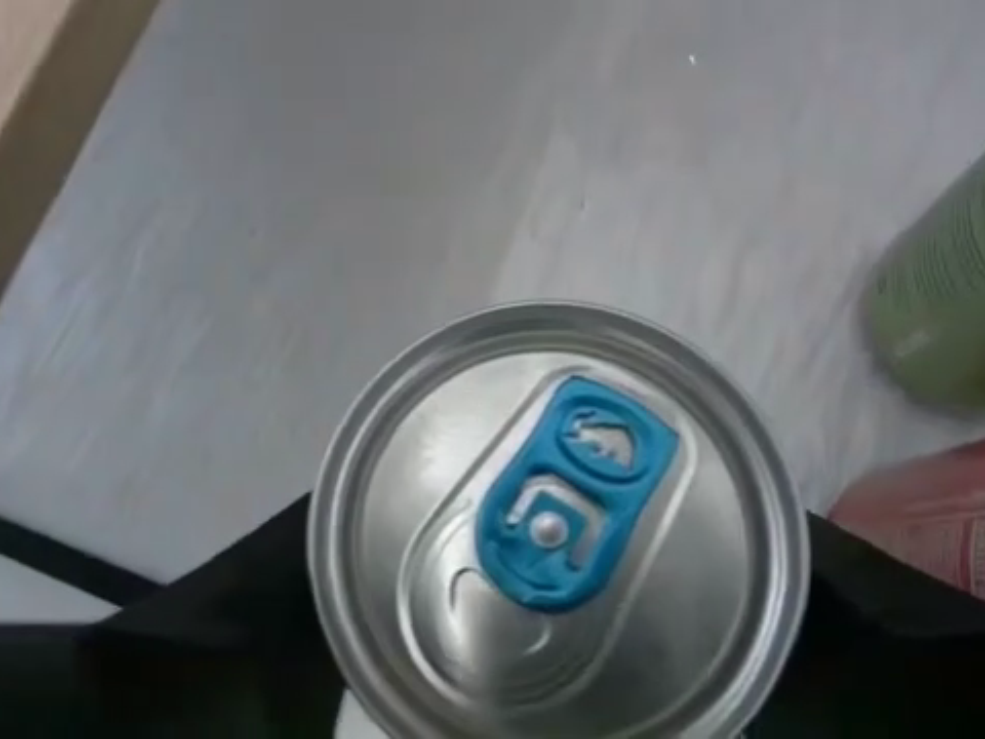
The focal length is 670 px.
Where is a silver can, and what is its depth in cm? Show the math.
Pixel: (561, 553)
Edges: (310, 520), (803, 520)
Apparent span = 803 - 310 = 493 px
Actual span ≈ 5.2 cm
Depth = focal length × actual span / apparent span = 670 × 5.2 / 493 = 7.1 cm
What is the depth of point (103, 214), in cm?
26.2
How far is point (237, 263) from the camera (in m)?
0.246
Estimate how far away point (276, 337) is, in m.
0.235
